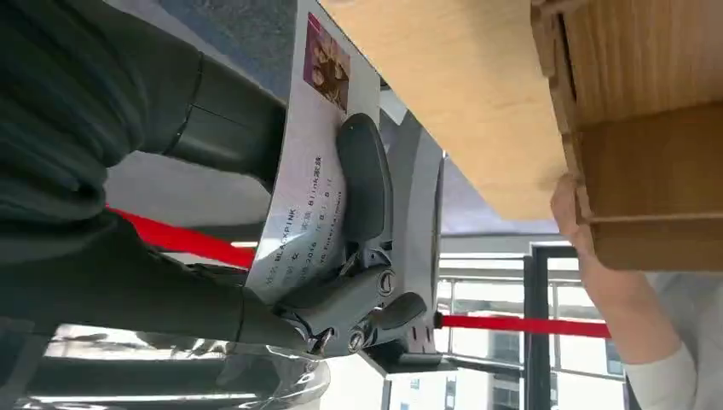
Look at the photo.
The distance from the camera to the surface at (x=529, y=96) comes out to 27.9 cm.
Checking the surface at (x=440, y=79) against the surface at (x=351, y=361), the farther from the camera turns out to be the surface at (x=351, y=361).
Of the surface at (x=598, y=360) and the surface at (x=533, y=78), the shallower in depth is the surface at (x=533, y=78).
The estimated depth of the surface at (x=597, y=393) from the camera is 276.2 cm.
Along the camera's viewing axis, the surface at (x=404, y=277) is 117.6 cm out.
